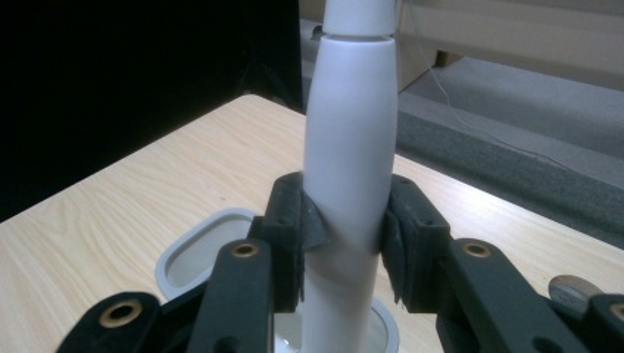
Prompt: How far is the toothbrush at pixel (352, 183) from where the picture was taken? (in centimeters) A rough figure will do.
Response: 8 cm

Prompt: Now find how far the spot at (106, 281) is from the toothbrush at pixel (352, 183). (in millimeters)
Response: 343 mm

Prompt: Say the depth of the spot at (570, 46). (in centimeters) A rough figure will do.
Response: 116 cm

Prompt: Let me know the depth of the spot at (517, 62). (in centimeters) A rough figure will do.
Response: 130 cm

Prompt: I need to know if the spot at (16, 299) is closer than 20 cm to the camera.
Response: Nope

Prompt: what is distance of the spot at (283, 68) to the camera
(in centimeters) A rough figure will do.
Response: 147 cm

